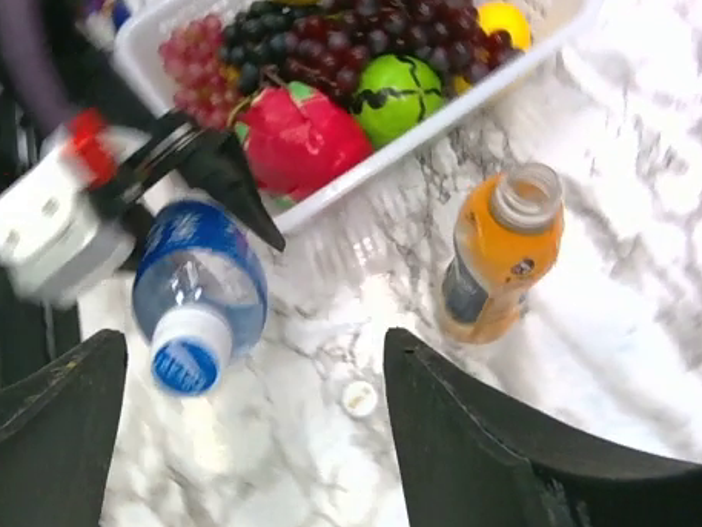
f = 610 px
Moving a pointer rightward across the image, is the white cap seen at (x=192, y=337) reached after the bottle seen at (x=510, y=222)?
no

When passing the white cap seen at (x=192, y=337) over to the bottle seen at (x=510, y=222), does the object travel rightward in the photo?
yes

